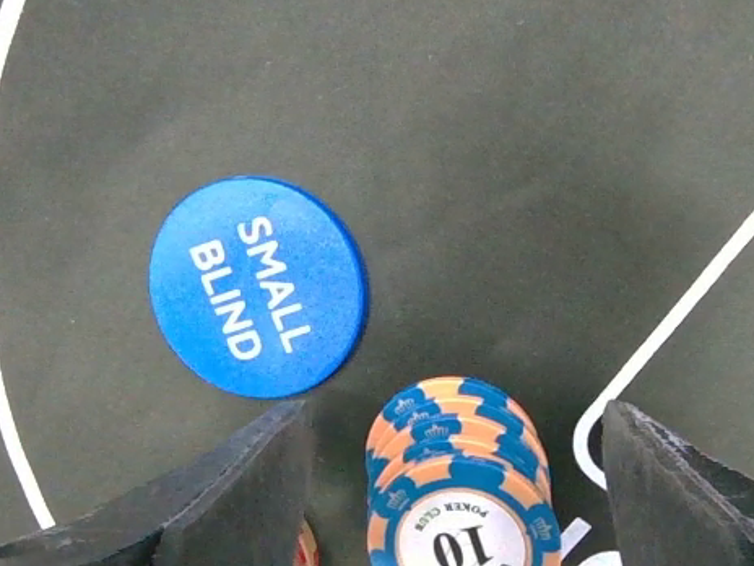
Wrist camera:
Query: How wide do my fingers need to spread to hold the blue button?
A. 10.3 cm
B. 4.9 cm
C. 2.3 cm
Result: B.
